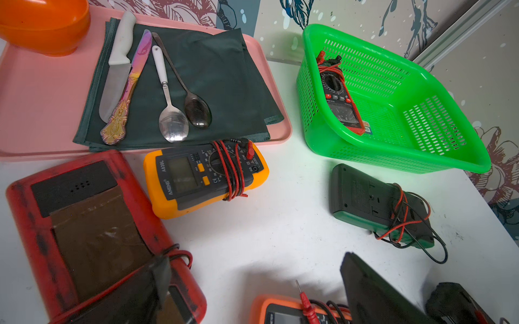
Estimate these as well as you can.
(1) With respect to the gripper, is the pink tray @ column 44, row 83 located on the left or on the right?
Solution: left
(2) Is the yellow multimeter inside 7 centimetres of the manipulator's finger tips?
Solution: No
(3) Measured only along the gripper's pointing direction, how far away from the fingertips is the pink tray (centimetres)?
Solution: 18.6
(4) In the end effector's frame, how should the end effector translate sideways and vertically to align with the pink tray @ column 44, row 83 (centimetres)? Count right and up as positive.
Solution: (-27.2, 6.3)
